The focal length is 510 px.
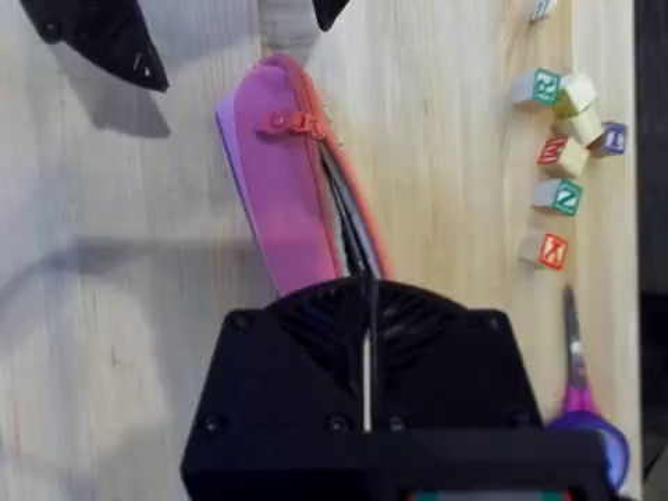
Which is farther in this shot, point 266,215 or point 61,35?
point 266,215

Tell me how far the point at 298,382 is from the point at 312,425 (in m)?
0.02

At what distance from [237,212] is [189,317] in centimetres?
8.9

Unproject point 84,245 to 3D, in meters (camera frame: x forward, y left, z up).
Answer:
(0.371, 0.176, 0.004)

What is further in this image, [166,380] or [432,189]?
[432,189]

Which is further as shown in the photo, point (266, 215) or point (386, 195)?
point (386, 195)

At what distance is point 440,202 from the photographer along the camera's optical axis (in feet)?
1.52

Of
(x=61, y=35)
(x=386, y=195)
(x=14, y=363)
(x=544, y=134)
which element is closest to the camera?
(x=61, y=35)

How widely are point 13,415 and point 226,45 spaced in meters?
0.30

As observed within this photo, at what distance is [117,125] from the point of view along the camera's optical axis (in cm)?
37.3

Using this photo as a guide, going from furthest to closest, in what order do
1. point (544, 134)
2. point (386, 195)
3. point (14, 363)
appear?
point (544, 134) → point (386, 195) → point (14, 363)

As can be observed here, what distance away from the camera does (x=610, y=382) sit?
0.55 m

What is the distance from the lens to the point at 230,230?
403mm

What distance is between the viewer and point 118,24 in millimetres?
232

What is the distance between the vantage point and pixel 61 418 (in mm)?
373

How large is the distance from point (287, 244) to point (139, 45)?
0.557 feet

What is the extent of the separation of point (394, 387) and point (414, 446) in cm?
3.5

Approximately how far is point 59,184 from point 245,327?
26.5 centimetres

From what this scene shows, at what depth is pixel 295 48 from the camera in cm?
41.1

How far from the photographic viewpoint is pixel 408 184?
45.2 cm

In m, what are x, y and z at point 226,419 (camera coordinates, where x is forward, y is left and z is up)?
(0.134, 0.028, -0.044)

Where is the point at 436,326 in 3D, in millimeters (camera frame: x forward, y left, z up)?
(165, -33, -25)

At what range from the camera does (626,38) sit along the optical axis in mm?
532
